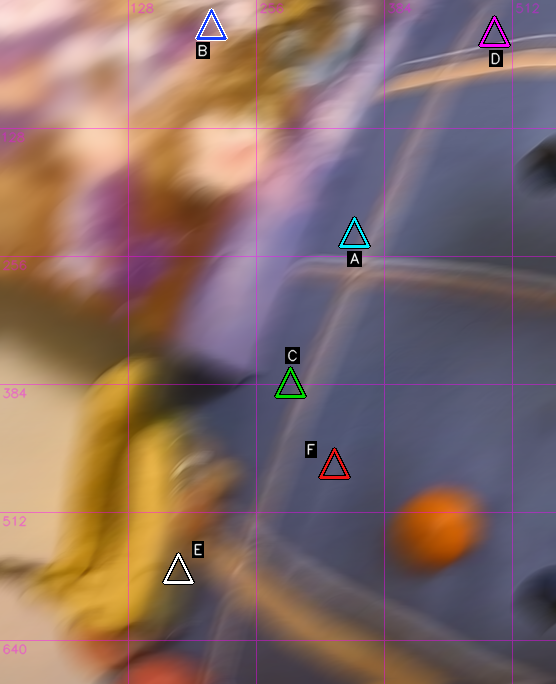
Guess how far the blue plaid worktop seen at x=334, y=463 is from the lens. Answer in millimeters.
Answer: Roughly 268 millimetres.
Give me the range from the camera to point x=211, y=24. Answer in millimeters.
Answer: Roughly 300 millimetres.
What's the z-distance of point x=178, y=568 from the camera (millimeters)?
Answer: Roughly 306 millimetres.
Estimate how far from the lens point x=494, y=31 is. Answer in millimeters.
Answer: Roughly 322 millimetres.
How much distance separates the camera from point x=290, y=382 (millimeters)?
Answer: Roughly 318 millimetres.
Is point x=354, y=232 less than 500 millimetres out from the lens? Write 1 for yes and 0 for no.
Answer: 1
